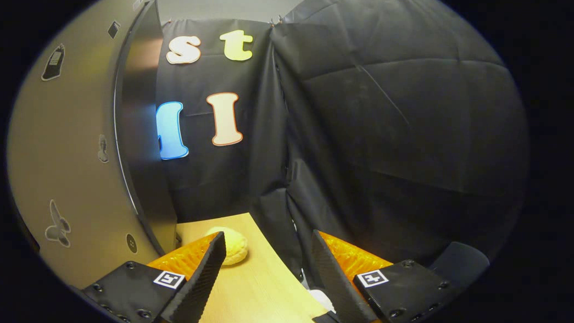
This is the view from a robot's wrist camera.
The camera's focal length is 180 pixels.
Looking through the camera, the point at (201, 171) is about 75.8 cm away.
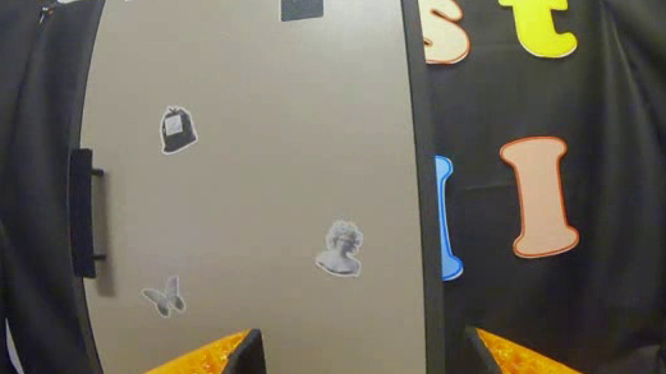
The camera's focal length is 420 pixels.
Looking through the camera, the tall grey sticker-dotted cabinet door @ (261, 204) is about 34.6 cm away.
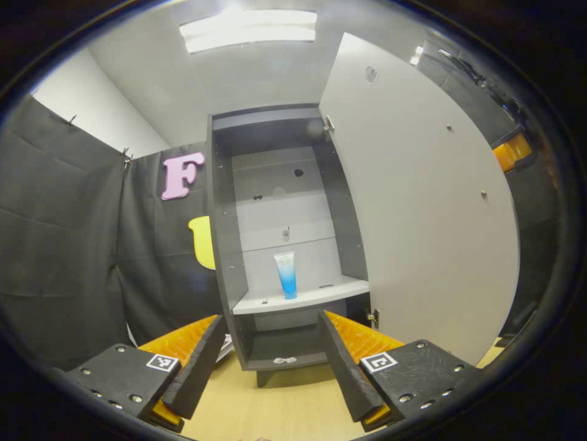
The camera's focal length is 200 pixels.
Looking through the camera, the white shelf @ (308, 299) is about 44.5 cm away.
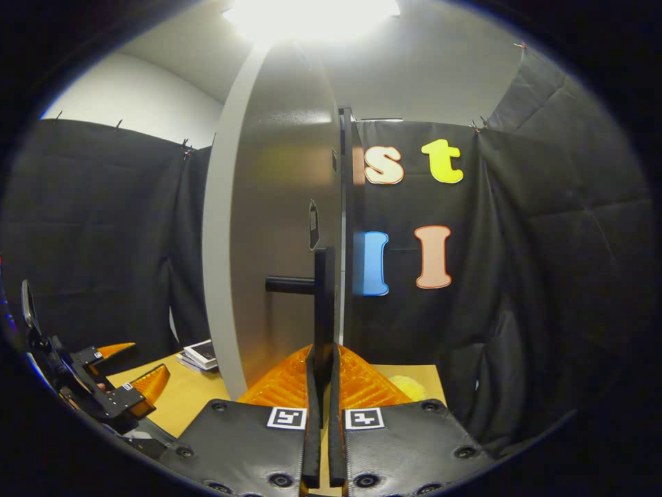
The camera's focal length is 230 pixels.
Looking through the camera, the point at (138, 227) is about 87.4 cm away.
